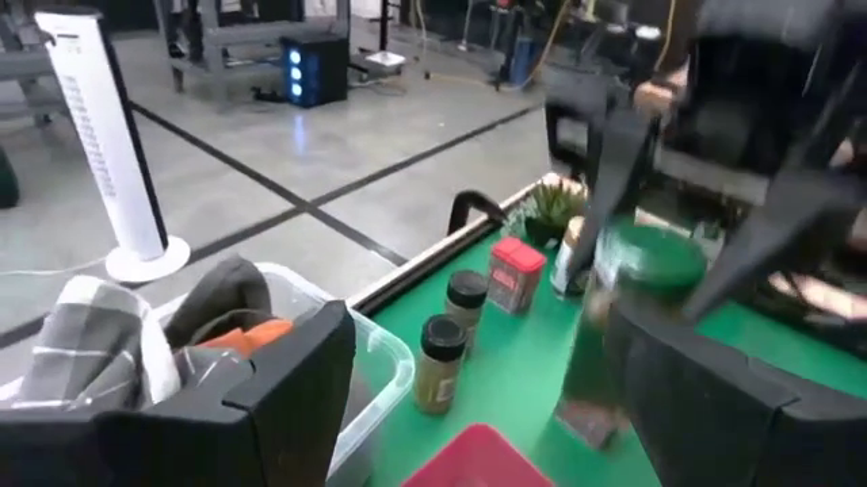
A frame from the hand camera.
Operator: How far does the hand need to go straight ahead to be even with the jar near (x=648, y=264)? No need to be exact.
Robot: 7 centimetres from the fingertips.
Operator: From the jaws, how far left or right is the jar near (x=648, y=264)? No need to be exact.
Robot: Roughly 8 centimetres to the right for the jar near (x=648, y=264).
